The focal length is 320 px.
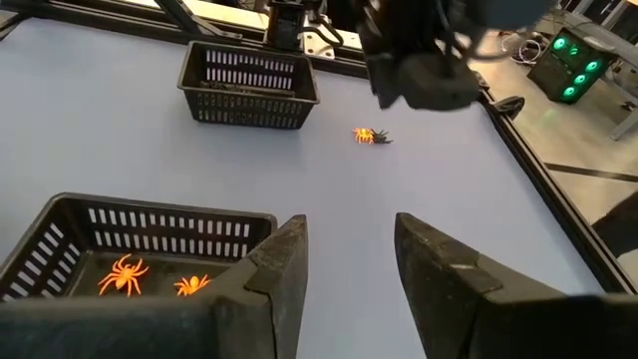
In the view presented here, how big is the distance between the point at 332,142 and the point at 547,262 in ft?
0.915

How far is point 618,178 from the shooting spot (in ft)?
7.395

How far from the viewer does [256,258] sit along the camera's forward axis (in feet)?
0.237

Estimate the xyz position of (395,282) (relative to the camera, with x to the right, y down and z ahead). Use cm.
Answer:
(7.0, 9.5, 29.4)

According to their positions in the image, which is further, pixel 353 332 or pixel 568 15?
pixel 568 15

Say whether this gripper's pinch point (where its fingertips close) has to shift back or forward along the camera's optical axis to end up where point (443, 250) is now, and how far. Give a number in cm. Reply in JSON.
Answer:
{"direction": "back", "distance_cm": 3.2}

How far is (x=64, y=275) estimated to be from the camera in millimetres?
223

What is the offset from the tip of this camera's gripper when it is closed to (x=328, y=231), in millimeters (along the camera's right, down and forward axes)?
(0, 34, 208)

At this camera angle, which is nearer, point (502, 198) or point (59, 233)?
point (59, 233)

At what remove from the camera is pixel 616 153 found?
99.27 inches

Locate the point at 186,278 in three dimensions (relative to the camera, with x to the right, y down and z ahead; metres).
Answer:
(-0.102, 0.079, 0.251)

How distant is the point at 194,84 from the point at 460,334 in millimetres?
394

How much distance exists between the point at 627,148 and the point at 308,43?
10.760 ft

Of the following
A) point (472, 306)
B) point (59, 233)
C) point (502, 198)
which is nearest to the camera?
point (472, 306)

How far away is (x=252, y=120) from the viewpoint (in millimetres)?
387

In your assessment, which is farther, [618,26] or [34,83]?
[618,26]

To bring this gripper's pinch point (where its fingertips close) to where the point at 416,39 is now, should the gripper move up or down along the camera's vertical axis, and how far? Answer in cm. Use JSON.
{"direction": "up", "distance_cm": 13.7}

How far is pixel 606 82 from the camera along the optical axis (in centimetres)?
338.3

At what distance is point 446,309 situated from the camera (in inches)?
2.83

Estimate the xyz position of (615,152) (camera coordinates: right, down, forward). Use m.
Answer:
(2.353, -0.201, 2.531)

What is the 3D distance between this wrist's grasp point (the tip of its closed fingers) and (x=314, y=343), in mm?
172

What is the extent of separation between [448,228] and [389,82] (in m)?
0.171

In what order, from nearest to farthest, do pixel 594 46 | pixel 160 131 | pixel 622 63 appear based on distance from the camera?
pixel 160 131 < pixel 594 46 < pixel 622 63

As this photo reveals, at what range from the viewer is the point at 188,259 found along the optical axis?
0.855 feet

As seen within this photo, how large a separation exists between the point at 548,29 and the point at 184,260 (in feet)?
14.337

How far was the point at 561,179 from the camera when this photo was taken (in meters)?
2.082

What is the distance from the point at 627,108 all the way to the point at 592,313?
449.5 cm
